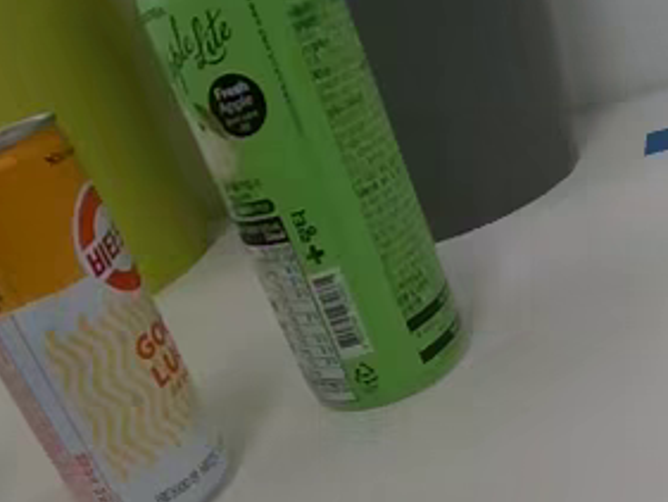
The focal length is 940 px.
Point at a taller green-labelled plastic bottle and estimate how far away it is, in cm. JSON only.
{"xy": [246, 15], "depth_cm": 27.8}
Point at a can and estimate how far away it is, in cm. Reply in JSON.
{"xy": [36, 265], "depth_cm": 27.0}
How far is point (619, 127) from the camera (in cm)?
54.6
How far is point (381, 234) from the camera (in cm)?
31.4
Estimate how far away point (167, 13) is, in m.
0.28
